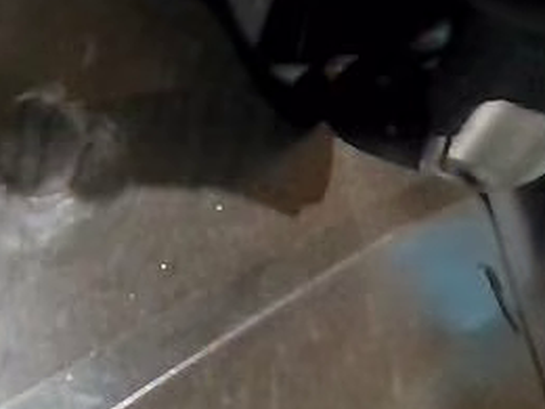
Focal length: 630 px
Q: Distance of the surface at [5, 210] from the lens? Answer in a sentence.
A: The surface at [5, 210] appears at a camera distance of 68 millimetres.
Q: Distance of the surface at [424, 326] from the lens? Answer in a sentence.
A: The surface at [424, 326] appears at a camera distance of 140 millimetres.
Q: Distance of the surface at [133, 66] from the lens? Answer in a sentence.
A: The surface at [133, 66] appears at a camera distance of 90 millimetres.
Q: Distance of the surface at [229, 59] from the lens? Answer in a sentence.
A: The surface at [229, 59] appears at a camera distance of 110 millimetres.
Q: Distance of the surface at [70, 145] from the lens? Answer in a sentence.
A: The surface at [70, 145] appears at a camera distance of 77 millimetres.
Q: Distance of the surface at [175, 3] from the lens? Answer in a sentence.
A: The surface at [175, 3] appears at a camera distance of 98 millimetres.
